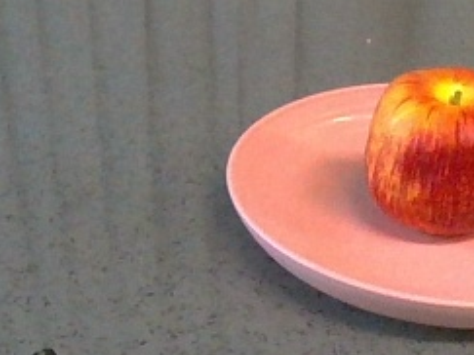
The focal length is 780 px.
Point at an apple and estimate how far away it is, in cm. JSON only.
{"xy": [451, 137], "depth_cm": 29.9}
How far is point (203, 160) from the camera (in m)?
0.410
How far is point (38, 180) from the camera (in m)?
0.390
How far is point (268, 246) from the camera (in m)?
0.293
